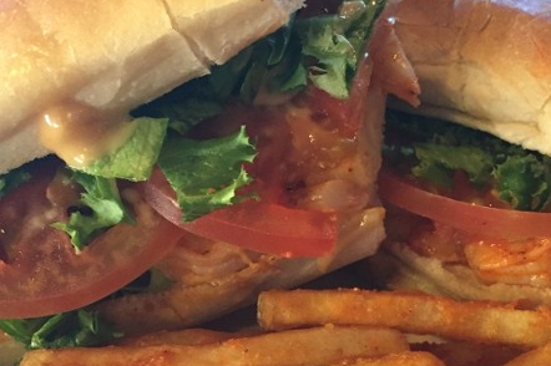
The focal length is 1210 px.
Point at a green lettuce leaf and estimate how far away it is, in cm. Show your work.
Pixel: (206, 171)
Edges: (171, 186), (254, 152)
Apparent span = √((254 − 171)² + (186 − 152)²) = 90 px
Real span ≈ 2.0 cm
Distance from the camera = focal length × real span ÷ apparent span = 1210 × 2.0 ÷ 90 = 26.9 cm
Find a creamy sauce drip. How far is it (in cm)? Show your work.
Pixel: (81, 132)
Edges: (40, 130), (127, 136)
Apparent span = √((127 − 40)² + (136 − 130)²) = 87 px
Real span ≈ 1.9 cm
Distance from the camera = focal length × real span ÷ apparent span = 1210 × 1.9 ÷ 87 = 26.4 cm
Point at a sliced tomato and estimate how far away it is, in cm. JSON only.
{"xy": [511, 217], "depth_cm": 30.5}
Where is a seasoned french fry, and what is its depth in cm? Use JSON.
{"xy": [193, 364], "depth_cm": 25.7}
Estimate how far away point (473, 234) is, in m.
0.31
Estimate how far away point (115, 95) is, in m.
0.26
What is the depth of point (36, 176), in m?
0.28
